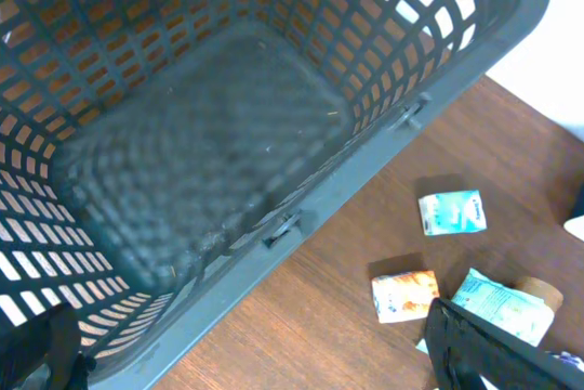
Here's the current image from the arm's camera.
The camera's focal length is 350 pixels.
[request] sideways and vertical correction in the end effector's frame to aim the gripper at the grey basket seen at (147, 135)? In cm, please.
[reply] You'd move 12.9 centimetres left and 4.8 centimetres down.
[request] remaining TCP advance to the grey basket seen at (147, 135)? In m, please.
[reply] It's 0.335 metres.
